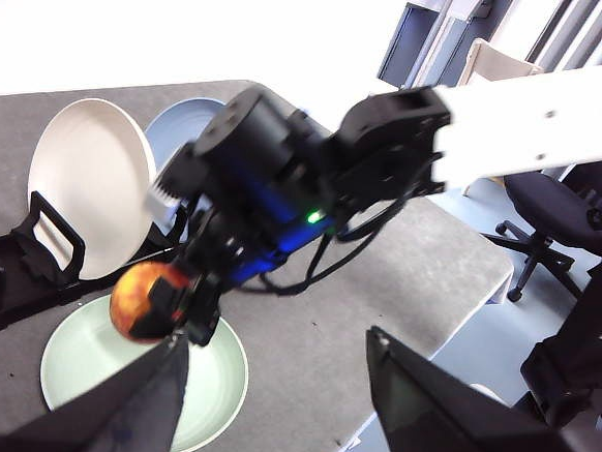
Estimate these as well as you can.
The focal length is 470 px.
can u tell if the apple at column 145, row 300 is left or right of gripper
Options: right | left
left
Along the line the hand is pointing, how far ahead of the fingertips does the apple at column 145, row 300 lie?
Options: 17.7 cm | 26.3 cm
17.7 cm
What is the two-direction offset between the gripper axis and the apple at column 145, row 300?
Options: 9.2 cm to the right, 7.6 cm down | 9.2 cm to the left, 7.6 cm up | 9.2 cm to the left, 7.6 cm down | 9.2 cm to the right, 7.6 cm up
9.2 cm to the left, 7.6 cm down
